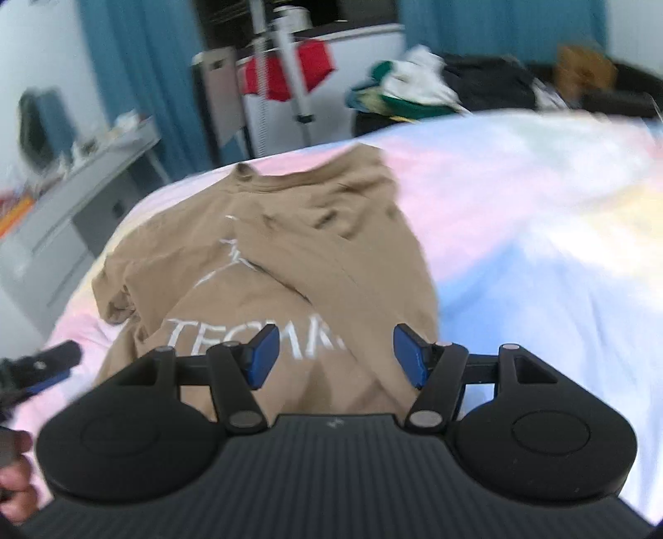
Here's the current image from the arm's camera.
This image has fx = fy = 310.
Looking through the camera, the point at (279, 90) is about 45.8 inches away.
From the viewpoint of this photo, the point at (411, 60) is 41.7 inches away.
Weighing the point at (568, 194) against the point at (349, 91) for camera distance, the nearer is the point at (568, 194).
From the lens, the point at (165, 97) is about 64.0 inches away.
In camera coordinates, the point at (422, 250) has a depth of 11.1 inches.
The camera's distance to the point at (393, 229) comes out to 12.0 inches.
